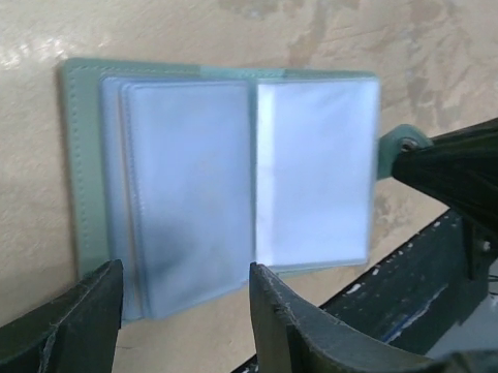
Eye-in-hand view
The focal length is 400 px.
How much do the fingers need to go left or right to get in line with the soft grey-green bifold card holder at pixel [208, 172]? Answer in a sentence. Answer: The off-center distance of the soft grey-green bifold card holder from the gripper centerline is 0.009m right.
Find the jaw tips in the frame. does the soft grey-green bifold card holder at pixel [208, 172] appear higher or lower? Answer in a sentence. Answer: In the frame, the soft grey-green bifold card holder at pixel [208, 172] appears higher than the jaw tips.
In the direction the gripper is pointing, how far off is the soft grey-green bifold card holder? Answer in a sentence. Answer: Along the gripper's pointing direction, the soft grey-green bifold card holder lies ahead of the fingertips by 0.041m.
